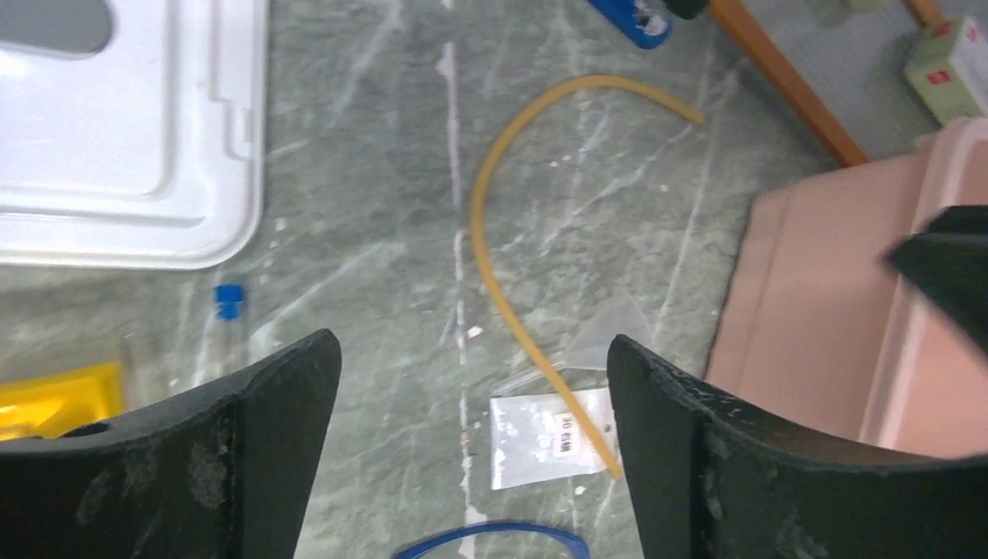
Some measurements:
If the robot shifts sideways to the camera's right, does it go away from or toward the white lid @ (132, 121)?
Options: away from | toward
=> away from
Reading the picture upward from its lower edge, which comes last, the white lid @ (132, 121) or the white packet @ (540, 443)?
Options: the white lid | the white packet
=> the white lid
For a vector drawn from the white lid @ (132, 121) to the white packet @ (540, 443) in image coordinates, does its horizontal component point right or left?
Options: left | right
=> right
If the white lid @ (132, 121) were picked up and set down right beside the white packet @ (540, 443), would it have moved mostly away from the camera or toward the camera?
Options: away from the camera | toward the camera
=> away from the camera
